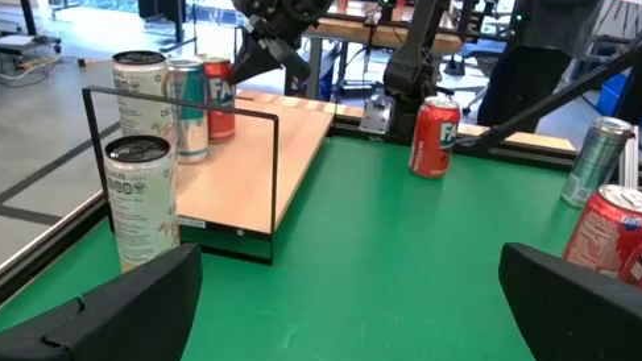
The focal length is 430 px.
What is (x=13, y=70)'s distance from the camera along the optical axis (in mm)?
2826

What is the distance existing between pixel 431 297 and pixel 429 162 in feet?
0.912

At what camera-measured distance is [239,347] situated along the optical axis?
38.1 cm

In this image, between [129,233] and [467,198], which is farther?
[467,198]

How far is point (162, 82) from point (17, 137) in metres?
2.190

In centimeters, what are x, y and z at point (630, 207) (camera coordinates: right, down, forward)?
(30.8, 2.7, 42.6)

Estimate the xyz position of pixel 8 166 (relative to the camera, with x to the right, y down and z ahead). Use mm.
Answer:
(-1419, -62, 1888)

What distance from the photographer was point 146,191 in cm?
35.8

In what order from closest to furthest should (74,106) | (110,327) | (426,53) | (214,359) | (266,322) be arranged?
(110,327) → (214,359) → (266,322) → (426,53) → (74,106)

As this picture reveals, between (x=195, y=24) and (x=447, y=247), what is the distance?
3559 millimetres

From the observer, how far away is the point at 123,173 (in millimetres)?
347

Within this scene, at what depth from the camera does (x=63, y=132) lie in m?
2.231

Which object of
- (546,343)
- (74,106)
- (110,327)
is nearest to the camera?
(110,327)

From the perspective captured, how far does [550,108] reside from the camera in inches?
29.36

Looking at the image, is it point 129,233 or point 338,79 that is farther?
point 338,79

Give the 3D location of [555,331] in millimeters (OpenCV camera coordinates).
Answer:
(48, 31, 86)

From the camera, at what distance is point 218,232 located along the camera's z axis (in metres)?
0.490

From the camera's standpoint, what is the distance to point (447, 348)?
405 millimetres

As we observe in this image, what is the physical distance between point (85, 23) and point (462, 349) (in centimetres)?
457.9

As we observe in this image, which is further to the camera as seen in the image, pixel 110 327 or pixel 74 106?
pixel 74 106

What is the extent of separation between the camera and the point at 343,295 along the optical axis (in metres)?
0.453

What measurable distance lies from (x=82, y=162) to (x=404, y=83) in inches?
69.65

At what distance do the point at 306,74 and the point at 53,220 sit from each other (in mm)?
1468
